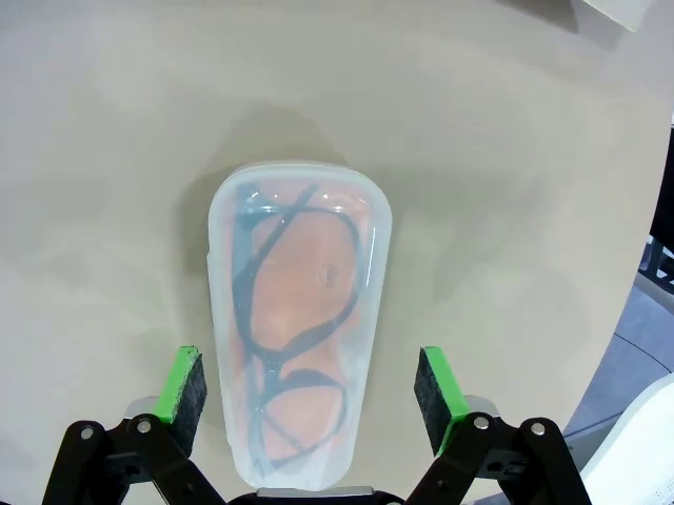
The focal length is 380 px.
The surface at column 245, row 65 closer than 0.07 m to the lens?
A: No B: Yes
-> A
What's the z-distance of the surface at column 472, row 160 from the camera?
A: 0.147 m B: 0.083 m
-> A
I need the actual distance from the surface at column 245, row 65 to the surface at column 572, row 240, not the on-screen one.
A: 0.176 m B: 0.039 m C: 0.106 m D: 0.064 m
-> A
